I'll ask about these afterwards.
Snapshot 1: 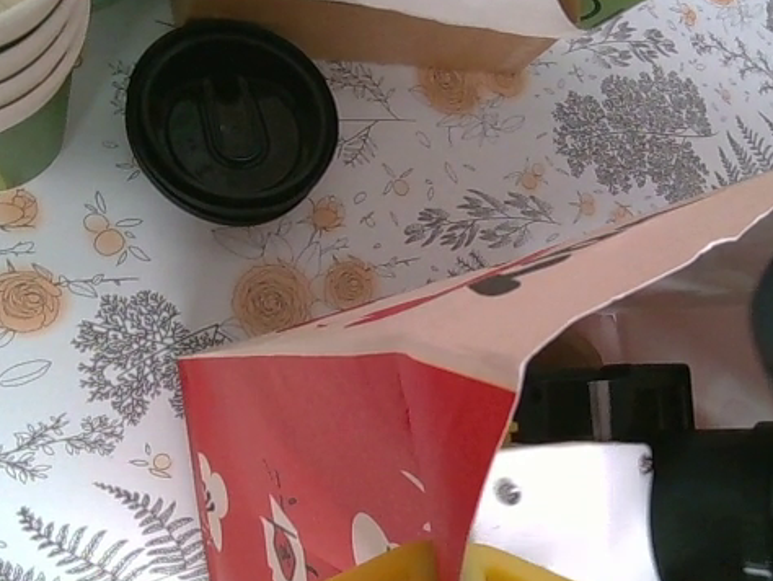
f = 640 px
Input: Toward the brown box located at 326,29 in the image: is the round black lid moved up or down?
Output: up
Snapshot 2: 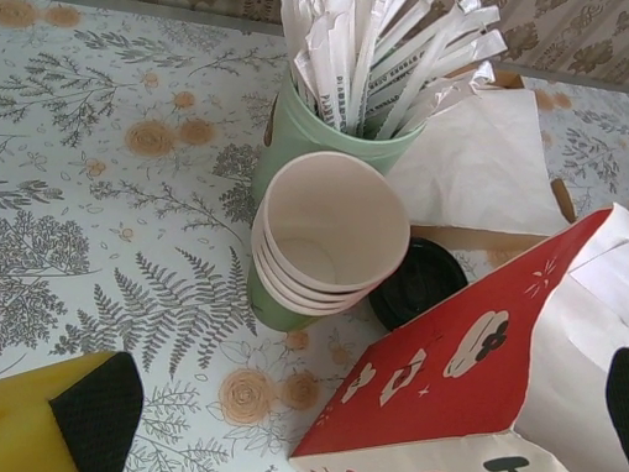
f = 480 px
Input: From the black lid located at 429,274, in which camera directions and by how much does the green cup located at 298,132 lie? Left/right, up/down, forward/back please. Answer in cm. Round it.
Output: 10 to the left, 12 up, 12 back
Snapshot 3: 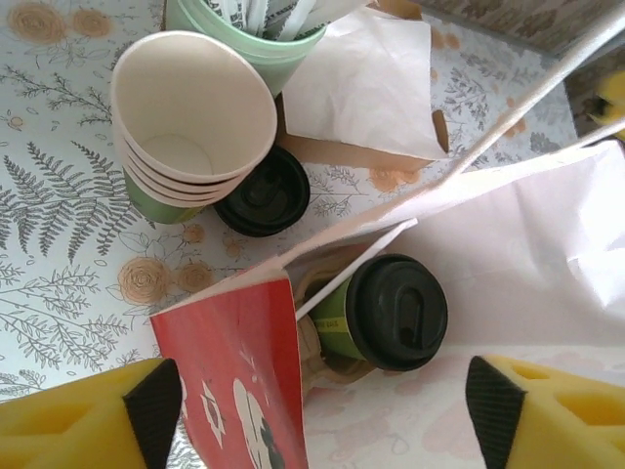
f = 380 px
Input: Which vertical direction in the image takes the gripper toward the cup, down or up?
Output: up
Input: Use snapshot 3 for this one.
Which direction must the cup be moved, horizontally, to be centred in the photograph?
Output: right
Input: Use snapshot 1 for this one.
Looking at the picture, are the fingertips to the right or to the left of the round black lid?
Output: right
